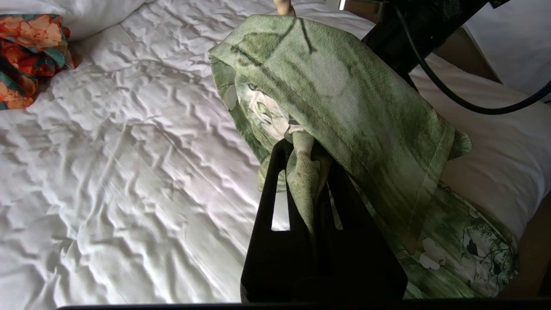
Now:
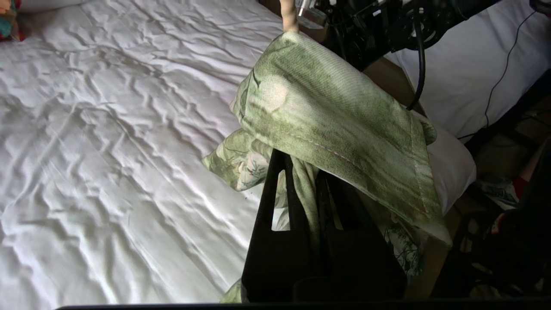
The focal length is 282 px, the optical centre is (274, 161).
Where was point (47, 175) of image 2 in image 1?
[108, 194]
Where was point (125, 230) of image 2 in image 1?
[183, 245]
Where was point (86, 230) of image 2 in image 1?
[148, 247]
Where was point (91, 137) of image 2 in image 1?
[143, 154]
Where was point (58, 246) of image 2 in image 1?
[125, 264]
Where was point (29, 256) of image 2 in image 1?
[102, 275]
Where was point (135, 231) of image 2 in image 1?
[192, 246]
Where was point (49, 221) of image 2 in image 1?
[115, 240]
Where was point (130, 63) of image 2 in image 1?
[170, 72]
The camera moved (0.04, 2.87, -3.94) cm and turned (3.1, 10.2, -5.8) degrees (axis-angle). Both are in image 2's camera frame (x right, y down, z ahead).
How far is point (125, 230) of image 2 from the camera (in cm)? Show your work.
In image 1: (183, 245)
Lens distortion: small
With the camera's turn undone = (183, 245) rotated by (-3.1, -10.2, 5.8) degrees = (111, 256)
Disparity in y = 256 - 230 = 26 px
Pixels from centre = 256 - 161 = 95 px
Depth = (focal length · move down - pixels from centre · move ahead) / disparity = (282 · 2.87 - 95 · (-3.94)) / 26 = (809.34 - (-374.3)) / 26 = 1183.64 / 26 = 45.5 cm
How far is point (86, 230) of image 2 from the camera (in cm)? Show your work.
In image 1: (148, 247)
Lens distortion: small
With the camera's turn undone = (148, 247) rotated by (-3.1, -10.2, 5.8) degrees = (68, 257)
Disparity in y = 257 - 230 = 27 px
Pixels from centre = 257 - 161 = 96 px
Depth = (focal length · move down - pixels from centre · move ahead) / disparity = (282 · 2.87 - 96 · (-3.94)) / 27 = (809.34 - (-378.24)) / 27 = 1187.58 / 27 = 44.0 cm
